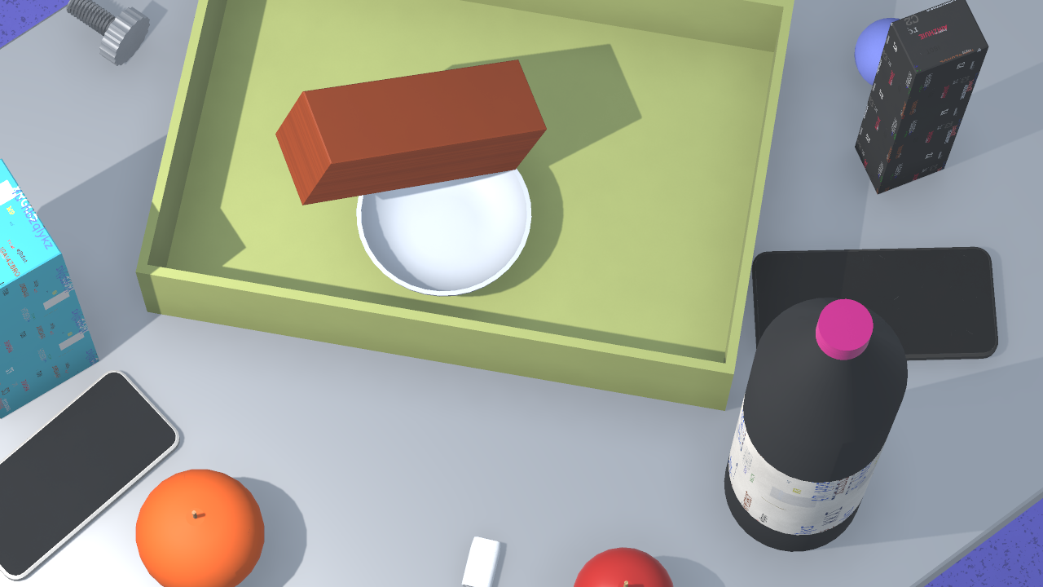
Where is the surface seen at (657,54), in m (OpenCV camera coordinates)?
(0.091, -0.160, 2.131)

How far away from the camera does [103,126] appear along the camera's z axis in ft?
6.928

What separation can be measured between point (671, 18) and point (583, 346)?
25.7 centimetres

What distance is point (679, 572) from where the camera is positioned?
2.013 metres

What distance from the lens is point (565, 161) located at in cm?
210.4

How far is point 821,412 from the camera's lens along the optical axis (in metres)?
1.785

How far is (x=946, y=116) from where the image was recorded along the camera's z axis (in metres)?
2.012

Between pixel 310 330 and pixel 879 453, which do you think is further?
pixel 310 330

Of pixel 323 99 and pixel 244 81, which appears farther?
pixel 244 81

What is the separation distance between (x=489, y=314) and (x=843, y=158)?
26.0cm

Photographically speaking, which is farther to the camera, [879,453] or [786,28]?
[786,28]

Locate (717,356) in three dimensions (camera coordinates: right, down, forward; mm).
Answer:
(127, 41, 2059)

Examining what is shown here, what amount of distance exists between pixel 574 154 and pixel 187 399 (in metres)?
0.302

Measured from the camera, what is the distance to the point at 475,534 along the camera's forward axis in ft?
6.628

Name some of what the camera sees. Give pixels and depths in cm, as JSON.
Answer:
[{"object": "phone", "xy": [77, 470], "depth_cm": 202.3}, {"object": "block", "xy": [409, 131], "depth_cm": 198.4}]

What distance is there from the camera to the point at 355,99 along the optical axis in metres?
1.980

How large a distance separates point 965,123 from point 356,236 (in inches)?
16.22

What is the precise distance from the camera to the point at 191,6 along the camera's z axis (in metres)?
2.142
